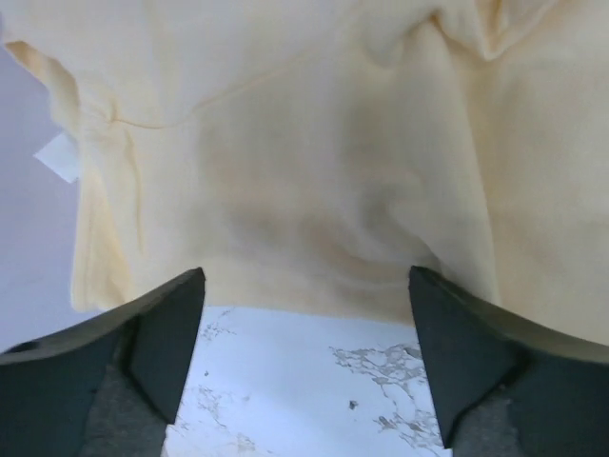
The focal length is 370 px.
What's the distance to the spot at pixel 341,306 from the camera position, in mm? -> 187
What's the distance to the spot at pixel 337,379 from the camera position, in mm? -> 211
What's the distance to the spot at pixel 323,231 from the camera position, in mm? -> 166
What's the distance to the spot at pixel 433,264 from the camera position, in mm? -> 142
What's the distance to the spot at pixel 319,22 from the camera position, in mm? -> 122
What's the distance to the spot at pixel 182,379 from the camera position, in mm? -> 122
